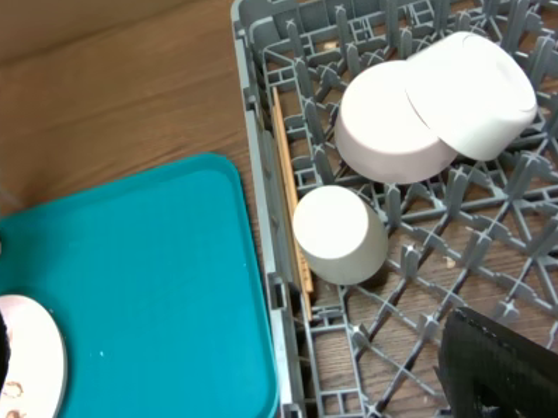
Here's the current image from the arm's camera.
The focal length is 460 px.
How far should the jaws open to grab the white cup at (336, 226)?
2.4 inches
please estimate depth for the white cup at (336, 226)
13.3 inches
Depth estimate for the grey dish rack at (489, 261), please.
15.9 inches
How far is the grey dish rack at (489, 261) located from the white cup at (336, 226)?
6.8 inches
